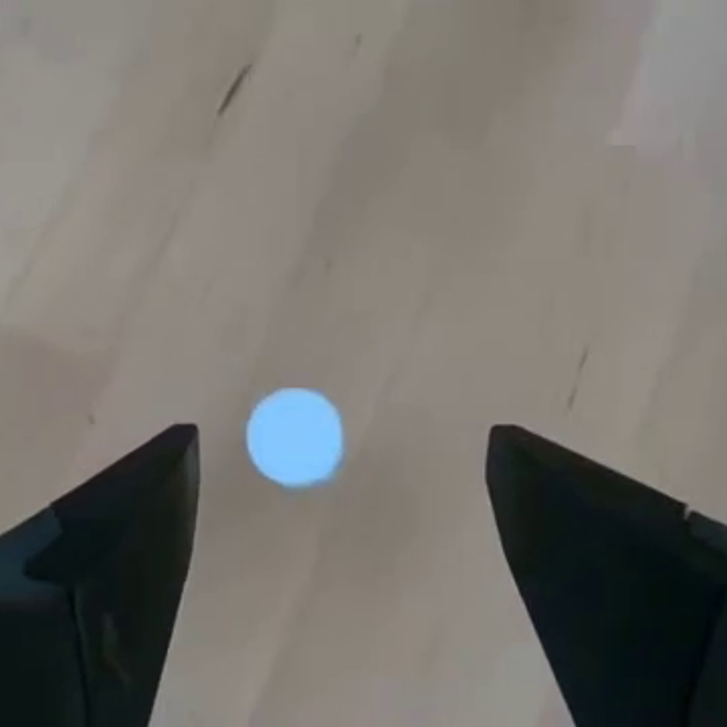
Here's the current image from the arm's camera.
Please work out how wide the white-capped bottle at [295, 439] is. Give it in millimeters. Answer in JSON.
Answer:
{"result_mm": 26}
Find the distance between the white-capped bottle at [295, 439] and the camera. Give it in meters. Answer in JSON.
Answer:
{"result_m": 0.18}
